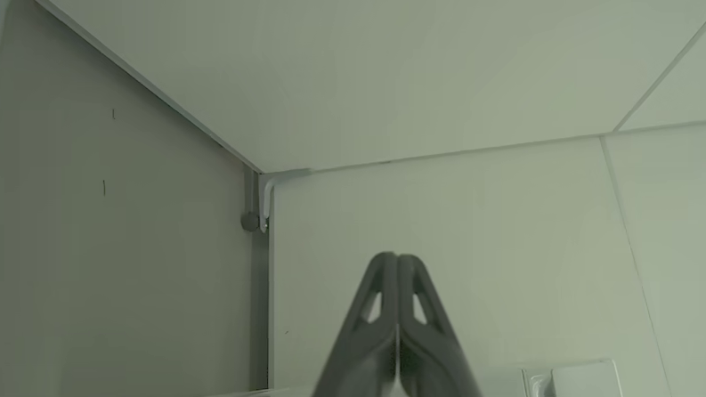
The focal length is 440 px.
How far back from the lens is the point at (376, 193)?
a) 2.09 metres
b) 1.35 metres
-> b)
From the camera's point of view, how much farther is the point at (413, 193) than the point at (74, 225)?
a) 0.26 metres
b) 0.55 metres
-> b)
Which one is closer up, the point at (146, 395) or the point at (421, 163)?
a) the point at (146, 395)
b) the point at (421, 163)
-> a)
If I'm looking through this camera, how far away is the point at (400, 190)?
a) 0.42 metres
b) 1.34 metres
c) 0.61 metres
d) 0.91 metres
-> b)
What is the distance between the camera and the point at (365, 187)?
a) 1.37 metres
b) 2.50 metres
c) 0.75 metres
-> a)
